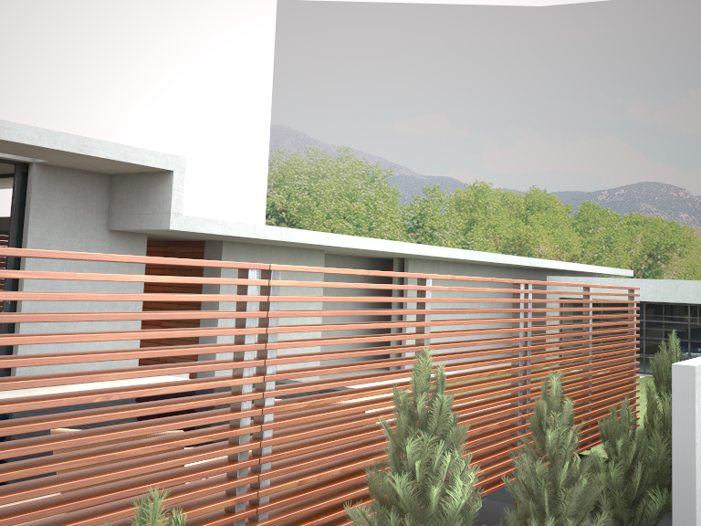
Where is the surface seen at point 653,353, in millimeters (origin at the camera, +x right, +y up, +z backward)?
(8806, -2629, -23670)

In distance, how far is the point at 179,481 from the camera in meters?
3.92

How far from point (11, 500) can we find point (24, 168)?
10.1 meters

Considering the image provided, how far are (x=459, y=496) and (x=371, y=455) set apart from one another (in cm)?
134

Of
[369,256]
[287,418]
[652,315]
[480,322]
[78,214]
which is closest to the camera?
[287,418]

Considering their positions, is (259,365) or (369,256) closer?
(259,365)

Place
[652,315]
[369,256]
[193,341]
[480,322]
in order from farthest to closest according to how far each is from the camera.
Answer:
1. [652,315]
2. [369,256]
3. [193,341]
4. [480,322]

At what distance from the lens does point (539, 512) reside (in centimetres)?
576

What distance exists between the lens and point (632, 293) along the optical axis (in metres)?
10.4

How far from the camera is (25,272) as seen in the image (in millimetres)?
3207

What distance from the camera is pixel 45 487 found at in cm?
334

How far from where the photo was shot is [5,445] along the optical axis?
327 cm

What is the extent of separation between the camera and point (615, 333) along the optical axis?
24.3 meters

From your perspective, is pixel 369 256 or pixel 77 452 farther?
pixel 369 256

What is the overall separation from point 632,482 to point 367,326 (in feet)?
11.3

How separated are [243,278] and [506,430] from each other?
3583mm

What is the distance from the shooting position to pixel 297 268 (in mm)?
4611

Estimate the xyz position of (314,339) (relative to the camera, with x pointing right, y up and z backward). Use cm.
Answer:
(-22, -45, -490)

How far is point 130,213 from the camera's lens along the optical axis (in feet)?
42.9

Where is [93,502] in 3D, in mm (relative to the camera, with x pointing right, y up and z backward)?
(-1084, -1005, -3524)

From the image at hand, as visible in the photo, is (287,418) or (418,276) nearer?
(287,418)

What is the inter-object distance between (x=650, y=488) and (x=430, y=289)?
2981 mm

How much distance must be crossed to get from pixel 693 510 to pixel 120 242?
993cm
